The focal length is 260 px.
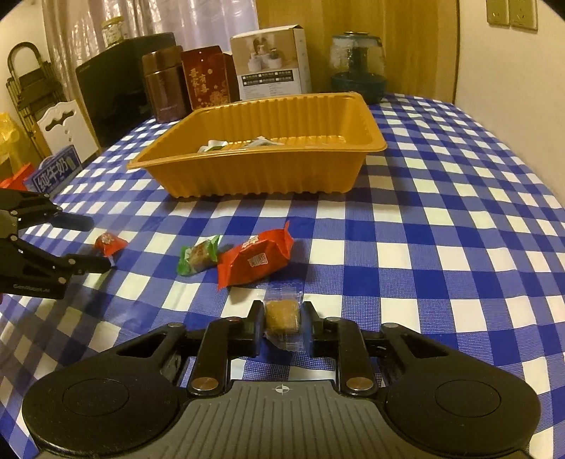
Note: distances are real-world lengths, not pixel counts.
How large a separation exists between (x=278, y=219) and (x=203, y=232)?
0.248 feet

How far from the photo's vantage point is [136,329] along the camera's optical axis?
177 millimetres

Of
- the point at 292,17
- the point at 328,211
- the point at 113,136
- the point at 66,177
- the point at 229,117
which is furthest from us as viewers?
the point at 113,136

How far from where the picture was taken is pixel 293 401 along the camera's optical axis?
0.05 m

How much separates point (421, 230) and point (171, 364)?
22.7 centimetres

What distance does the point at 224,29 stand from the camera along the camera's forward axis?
1.10 meters

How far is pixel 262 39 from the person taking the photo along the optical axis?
40.6 cm

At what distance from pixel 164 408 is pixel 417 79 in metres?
0.77

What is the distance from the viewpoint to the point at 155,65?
0.48 metres

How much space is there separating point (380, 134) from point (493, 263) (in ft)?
0.52

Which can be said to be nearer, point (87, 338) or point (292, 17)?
point (87, 338)

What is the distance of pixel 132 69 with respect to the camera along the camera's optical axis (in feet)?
2.06

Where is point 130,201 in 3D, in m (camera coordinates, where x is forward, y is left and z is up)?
(0.319, 0.211, 0.059)

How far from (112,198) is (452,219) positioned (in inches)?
17.43

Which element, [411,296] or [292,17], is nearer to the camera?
[411,296]

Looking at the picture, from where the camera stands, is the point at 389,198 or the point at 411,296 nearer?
the point at 411,296

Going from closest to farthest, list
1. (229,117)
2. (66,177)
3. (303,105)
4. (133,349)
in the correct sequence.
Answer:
(133,349)
(303,105)
(229,117)
(66,177)

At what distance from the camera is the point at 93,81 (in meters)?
0.64

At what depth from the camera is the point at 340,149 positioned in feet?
0.69

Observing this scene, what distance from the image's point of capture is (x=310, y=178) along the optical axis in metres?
0.26

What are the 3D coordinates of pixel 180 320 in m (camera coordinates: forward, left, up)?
(0.181, 0.077, -0.057)

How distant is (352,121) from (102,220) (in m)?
0.37

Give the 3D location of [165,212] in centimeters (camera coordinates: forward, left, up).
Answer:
(29.0, 13.9, 3.7)
